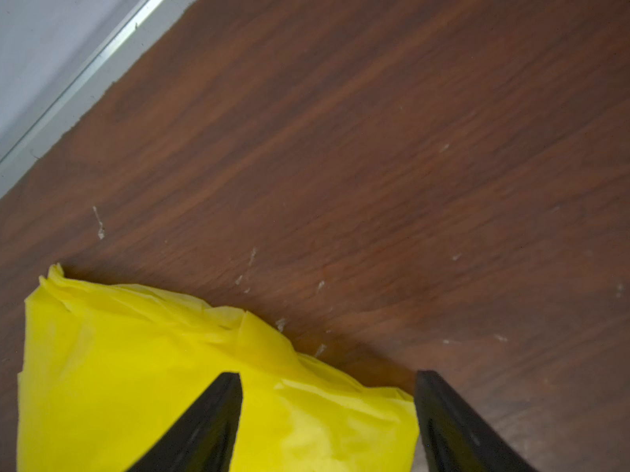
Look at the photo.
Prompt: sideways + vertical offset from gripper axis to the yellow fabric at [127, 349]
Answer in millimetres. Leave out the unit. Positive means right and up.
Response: -107, -29

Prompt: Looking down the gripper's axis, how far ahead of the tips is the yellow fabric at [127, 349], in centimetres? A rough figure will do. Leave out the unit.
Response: 4

